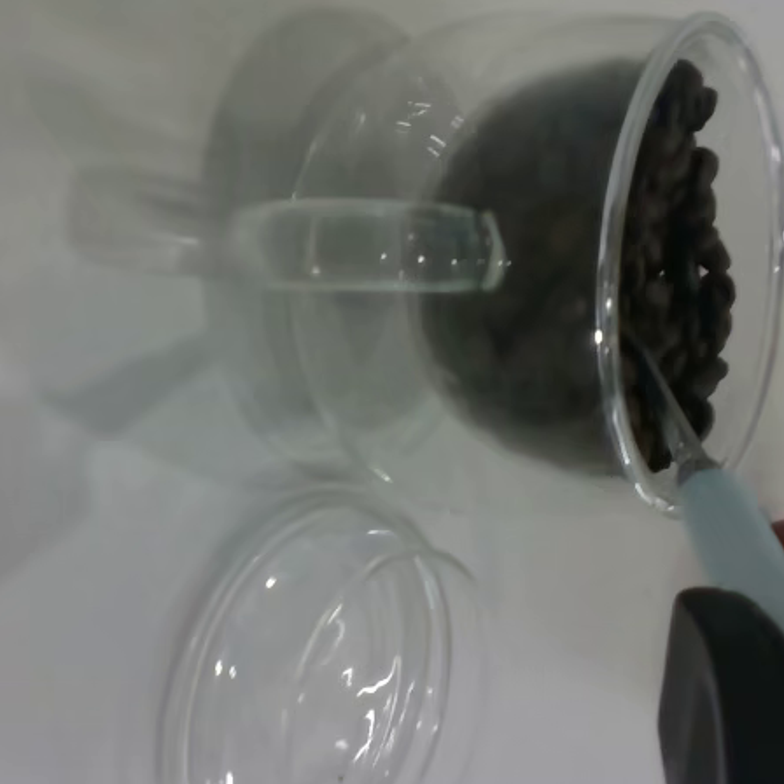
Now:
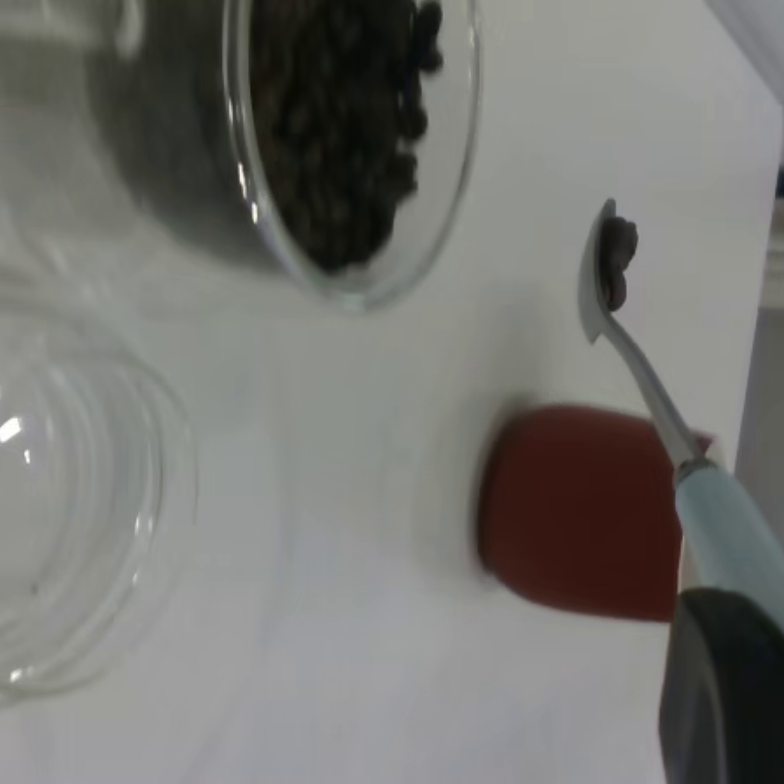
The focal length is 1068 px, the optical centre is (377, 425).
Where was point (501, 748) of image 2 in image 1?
out of view
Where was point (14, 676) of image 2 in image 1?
out of view
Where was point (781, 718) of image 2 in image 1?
on the gripper
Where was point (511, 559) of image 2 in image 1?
hidden
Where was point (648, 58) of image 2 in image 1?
out of view
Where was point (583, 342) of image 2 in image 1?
out of view
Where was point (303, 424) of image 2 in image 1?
[558, 572]
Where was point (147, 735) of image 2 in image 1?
out of view
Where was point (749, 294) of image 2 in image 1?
out of view
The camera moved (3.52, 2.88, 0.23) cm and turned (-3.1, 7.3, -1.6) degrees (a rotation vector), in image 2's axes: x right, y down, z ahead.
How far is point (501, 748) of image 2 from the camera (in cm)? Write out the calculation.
Same point in image 1: out of view, so can't triangulate
Estimated depth ≈ 52.8 cm
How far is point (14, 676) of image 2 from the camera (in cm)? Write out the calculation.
Same point in image 1: out of view, so can't triangulate
Estimated depth ≈ 24.8 cm
